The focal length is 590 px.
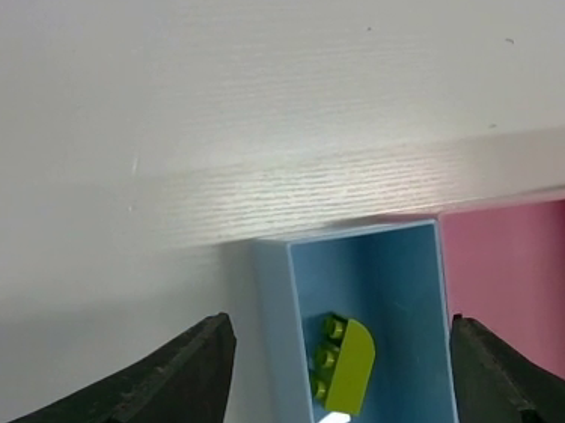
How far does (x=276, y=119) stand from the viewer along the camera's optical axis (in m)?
0.323

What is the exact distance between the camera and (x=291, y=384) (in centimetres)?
27.5

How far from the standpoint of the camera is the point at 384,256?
1.029 feet

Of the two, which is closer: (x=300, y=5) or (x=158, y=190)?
(x=158, y=190)

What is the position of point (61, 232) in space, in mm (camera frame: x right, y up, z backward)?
(-102, -10, -291)

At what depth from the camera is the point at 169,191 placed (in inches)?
12.04

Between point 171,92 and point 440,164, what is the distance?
0.521ft

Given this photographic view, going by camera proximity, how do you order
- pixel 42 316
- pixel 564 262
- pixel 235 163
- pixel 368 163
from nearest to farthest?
pixel 42 316 → pixel 235 163 → pixel 368 163 → pixel 564 262

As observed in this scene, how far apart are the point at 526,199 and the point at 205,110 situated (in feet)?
0.607

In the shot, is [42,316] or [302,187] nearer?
[42,316]

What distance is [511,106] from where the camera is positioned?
1.204 ft

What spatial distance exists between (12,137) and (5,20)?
52 mm

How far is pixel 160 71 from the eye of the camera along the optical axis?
30.6 centimetres

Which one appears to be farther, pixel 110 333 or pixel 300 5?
pixel 300 5

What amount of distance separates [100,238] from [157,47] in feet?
0.320

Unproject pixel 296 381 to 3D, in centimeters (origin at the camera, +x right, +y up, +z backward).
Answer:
(0.6, -7.7, -26.4)

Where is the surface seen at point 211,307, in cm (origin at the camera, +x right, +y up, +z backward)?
(-3.6, -5.0, -31.0)

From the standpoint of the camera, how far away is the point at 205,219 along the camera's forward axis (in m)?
0.310

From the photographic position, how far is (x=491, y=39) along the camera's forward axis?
0.364 meters

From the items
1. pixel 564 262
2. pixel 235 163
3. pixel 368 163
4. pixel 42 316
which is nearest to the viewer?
pixel 42 316

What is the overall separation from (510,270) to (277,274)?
0.571 ft

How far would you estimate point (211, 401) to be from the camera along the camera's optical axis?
0.128 meters

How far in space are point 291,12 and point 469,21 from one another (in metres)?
0.115
